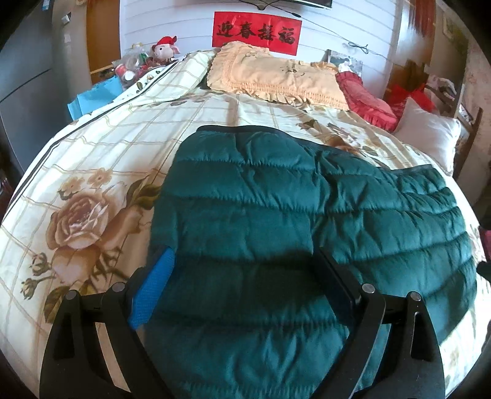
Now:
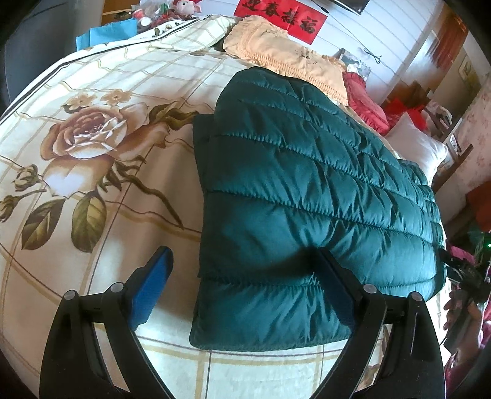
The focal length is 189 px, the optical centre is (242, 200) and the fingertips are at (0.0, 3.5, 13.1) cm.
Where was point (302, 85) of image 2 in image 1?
[250, 139]
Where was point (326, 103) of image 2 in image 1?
[282, 152]
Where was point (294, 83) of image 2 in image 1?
[239, 141]
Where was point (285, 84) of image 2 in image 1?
[229, 147]
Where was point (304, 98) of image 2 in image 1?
[252, 158]
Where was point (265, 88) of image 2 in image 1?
[204, 162]
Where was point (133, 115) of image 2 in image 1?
[113, 199]
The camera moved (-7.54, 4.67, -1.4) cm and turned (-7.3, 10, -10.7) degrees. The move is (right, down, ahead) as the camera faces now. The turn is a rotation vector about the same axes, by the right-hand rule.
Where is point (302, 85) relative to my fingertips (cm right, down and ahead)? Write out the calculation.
In image 1: (250, 139)
Lens distortion: too large to triangulate
Depth: about 16.2 cm
Right of the camera: about 6.2 cm
Down from the camera: about -11.9 cm
From the fingertips = (right, down, depth) - fingertips = (6.2, -11.9, 16.2) - (0.0, 3.5, 13.1) = (6.2, -15.4, 3.1) cm
Is that point where the fingertips would close? no
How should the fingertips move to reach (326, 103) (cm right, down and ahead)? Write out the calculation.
In image 1: (282, 152)
Lens distortion: too large to triangulate
Depth: about 16.0 cm
Right of the camera: about 8.4 cm
Down from the camera: about -9.9 cm
From the fingertips = (right, down, depth) - fingertips = (8.4, -9.9, 16.0) - (0.0, 3.5, 13.1) = (8.4, -13.4, 2.9) cm
Is that point where the fingertips would close? no
